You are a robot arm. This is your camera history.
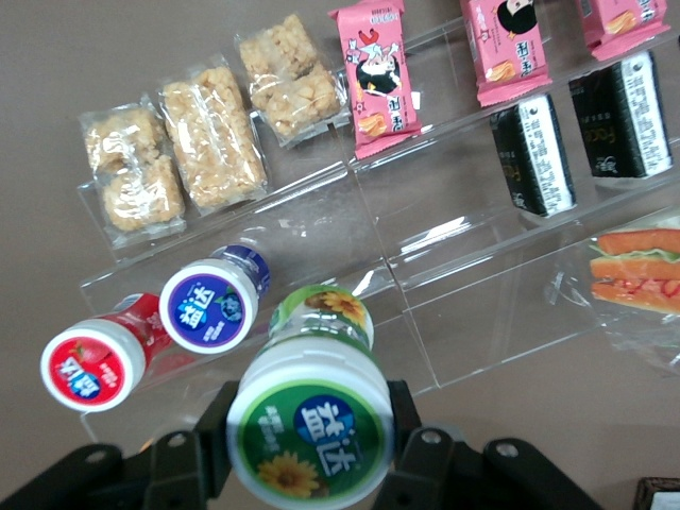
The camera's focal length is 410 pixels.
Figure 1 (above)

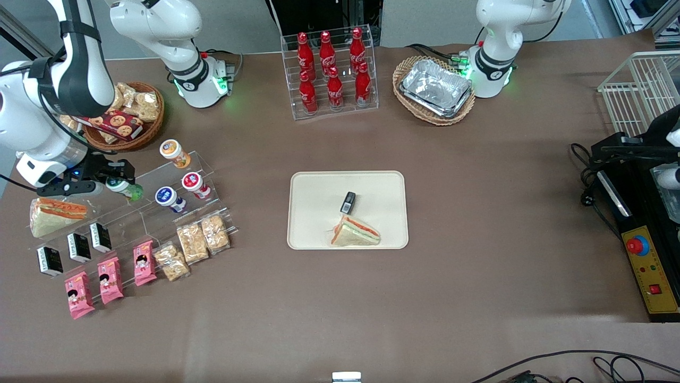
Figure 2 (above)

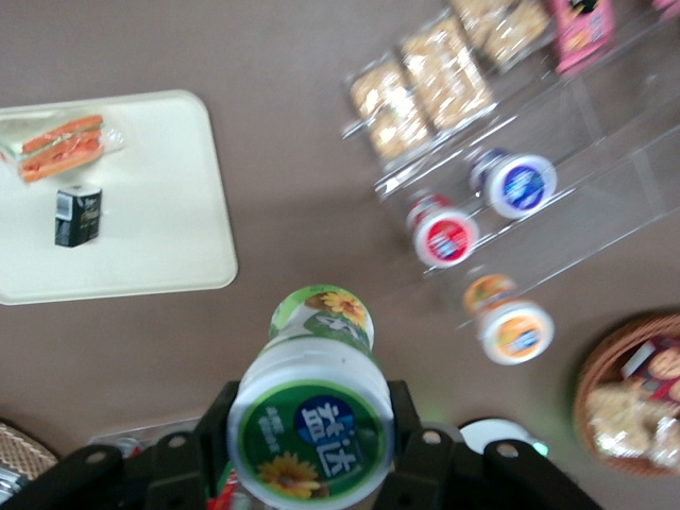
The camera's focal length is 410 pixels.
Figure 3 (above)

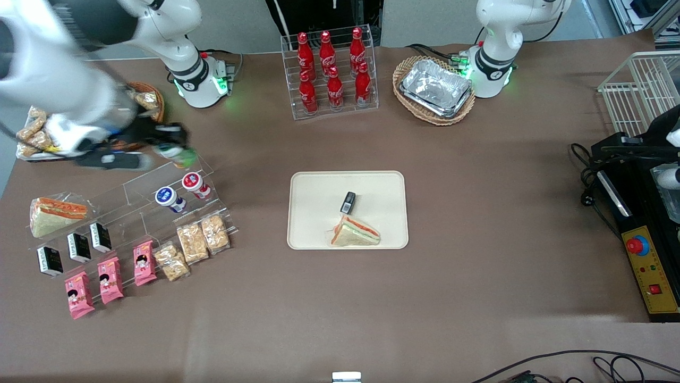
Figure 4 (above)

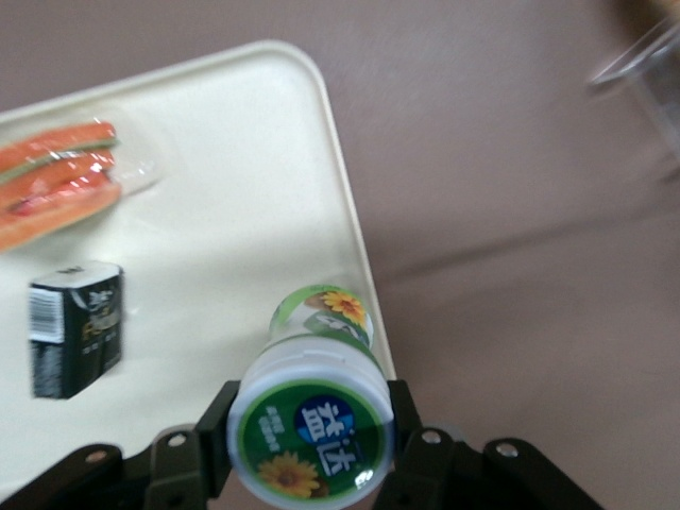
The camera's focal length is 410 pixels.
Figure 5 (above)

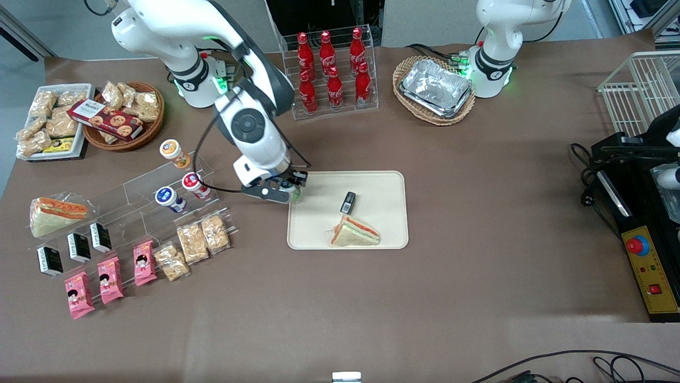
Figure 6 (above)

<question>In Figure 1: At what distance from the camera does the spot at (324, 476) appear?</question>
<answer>13.0 centimetres</answer>
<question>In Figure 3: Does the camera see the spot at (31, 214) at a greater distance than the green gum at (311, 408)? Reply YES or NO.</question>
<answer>YES</answer>
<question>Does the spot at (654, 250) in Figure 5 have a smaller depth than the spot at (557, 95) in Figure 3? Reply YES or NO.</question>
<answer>YES</answer>
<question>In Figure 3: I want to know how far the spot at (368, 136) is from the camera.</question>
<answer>52.3 centimetres</answer>
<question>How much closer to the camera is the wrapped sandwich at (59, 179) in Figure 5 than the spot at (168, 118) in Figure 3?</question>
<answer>29.1 centimetres</answer>
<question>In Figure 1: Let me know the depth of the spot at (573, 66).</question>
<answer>37.6 centimetres</answer>
